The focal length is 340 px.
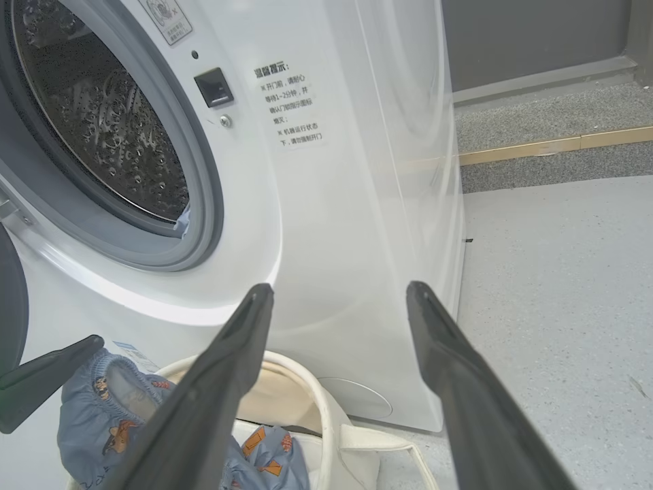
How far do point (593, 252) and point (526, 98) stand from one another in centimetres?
51.2

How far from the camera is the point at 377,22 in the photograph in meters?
0.226

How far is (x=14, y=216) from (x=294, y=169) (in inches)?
17.85

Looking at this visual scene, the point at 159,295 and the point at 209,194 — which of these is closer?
the point at 209,194

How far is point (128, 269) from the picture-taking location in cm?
46.2

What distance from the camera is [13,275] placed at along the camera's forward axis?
17.55 inches

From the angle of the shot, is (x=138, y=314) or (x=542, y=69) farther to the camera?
(x=542, y=69)

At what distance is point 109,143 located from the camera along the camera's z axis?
514 mm

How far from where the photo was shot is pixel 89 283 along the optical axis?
492 mm

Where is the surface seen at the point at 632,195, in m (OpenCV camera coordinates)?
(0.659, -0.106, 0.681)

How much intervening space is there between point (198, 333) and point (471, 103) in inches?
36.58

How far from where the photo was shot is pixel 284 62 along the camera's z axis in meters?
0.184

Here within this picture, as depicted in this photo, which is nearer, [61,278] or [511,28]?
[61,278]

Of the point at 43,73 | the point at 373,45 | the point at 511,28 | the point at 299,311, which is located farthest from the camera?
the point at 511,28

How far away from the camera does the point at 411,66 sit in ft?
1.012

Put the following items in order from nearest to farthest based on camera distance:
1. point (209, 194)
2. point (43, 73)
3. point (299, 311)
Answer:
point (209, 194) → point (299, 311) → point (43, 73)

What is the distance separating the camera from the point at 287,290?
325 mm

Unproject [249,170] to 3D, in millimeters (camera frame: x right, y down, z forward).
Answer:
(-61, -59, 269)

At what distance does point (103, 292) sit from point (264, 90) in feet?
1.441

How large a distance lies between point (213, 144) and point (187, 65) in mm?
57

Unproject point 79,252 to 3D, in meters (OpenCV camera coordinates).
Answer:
(-0.343, 0.011, 0.474)

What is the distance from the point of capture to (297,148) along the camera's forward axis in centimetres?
21.7

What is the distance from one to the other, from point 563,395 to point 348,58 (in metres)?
0.509
